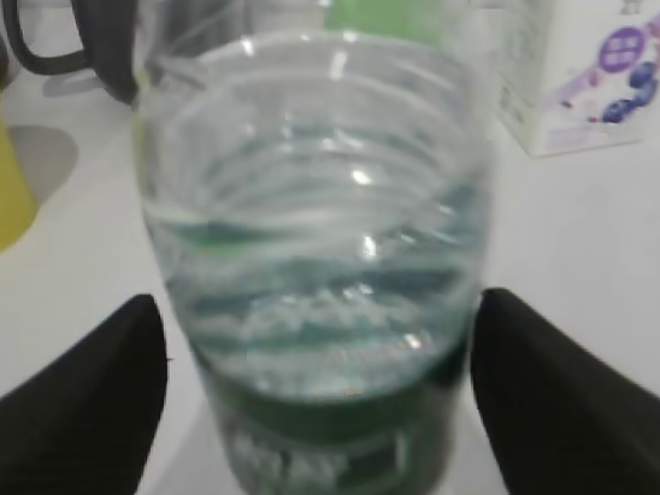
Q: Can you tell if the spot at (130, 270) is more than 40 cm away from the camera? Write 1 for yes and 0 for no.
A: 0
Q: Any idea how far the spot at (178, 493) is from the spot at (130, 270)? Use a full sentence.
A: The actual distance between the spot at (178, 493) and the spot at (130, 270) is close to 8.9 cm.
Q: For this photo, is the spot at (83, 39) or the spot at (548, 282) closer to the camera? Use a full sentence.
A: Of the spot at (83, 39) and the spot at (548, 282), the camera is closer to the spot at (548, 282).
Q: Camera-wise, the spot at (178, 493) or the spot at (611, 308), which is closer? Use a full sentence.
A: Between the spot at (178, 493) and the spot at (611, 308), the one closer to the camera is the spot at (178, 493).
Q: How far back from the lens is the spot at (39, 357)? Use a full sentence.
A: The spot at (39, 357) has a depth from the camera of 19.9 cm.
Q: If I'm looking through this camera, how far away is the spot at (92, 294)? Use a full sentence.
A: The depth of the spot at (92, 294) is 21.6 cm.
